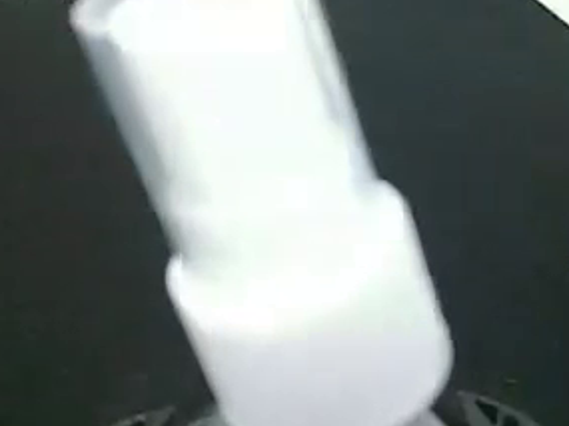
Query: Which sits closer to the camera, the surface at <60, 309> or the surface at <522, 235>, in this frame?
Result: The surface at <60, 309>
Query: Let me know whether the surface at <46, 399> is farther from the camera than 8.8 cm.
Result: Yes
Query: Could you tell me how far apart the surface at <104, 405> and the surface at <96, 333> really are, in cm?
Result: About 2 cm
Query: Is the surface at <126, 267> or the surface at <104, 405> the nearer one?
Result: The surface at <104, 405>
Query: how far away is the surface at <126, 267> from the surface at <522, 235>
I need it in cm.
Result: About 13 cm
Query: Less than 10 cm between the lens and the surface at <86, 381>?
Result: No
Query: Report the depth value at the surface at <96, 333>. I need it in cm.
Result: About 22 cm
